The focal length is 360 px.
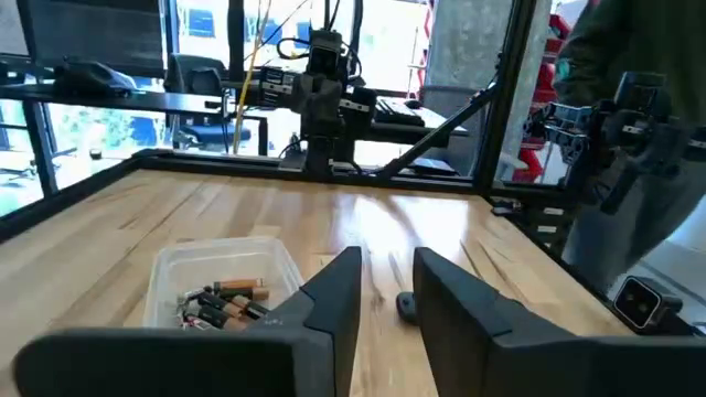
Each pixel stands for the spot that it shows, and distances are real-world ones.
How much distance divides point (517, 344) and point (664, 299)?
1.399 ft

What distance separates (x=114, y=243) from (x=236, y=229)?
0.150 meters

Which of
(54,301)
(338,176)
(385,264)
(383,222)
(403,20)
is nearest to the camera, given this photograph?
(54,301)

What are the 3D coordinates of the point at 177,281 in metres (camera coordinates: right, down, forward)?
(-0.190, 0.085, 0.378)

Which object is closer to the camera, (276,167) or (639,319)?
(639,319)

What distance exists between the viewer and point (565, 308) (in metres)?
0.406

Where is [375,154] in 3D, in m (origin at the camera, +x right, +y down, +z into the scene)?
(0.047, -0.111, 0.848)

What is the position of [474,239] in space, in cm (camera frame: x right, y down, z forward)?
(19.0, 6.1, 56.9)

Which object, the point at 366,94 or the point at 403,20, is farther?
the point at 403,20

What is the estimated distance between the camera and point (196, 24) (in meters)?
2.494

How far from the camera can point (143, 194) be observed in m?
0.616

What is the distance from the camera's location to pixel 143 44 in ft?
6.681

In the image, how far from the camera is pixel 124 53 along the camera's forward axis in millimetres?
2012

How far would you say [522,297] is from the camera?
422 millimetres

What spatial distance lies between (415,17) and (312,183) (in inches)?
94.41

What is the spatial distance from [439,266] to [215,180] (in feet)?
2.310

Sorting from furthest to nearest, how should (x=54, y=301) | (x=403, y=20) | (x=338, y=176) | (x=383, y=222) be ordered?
(x=403, y=20)
(x=338, y=176)
(x=383, y=222)
(x=54, y=301)

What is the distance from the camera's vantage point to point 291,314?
65 millimetres

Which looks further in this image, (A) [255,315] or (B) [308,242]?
(B) [308,242]

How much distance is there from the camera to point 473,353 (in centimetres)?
6.3

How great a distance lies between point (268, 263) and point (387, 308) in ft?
0.500

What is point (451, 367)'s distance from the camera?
7.5 cm

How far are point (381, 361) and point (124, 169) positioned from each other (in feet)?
2.206
